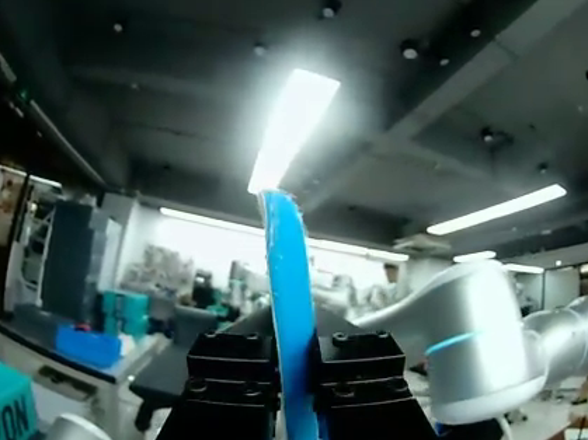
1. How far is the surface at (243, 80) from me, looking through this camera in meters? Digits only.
2.26
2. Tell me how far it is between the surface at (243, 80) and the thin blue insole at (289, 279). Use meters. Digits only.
2.50
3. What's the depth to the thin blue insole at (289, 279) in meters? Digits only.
0.10
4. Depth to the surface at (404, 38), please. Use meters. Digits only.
1.58
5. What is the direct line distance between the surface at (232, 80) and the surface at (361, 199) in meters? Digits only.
2.55
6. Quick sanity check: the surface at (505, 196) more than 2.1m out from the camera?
yes
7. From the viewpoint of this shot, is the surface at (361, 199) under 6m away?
yes
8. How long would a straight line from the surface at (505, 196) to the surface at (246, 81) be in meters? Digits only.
3.25
